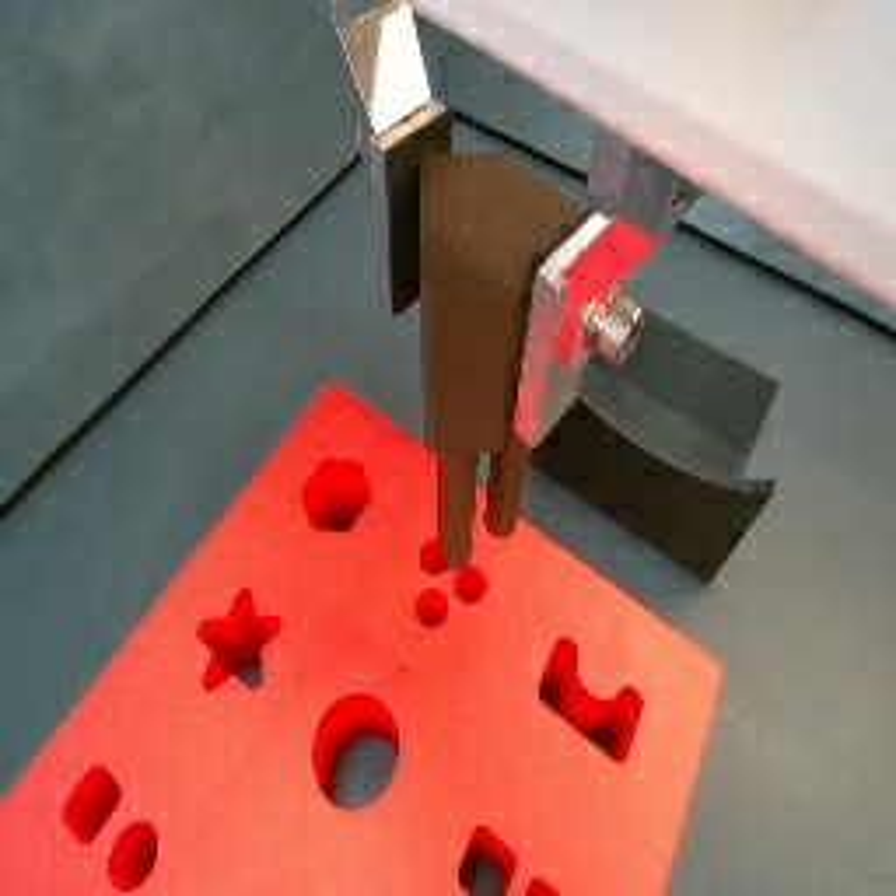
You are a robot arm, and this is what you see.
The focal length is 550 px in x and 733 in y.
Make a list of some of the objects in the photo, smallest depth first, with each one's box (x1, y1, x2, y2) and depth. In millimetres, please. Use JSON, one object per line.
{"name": "red board with holes", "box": [0, 388, 721, 896], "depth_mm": 232}
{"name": "black curved block", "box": [532, 315, 777, 581], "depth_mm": 356}

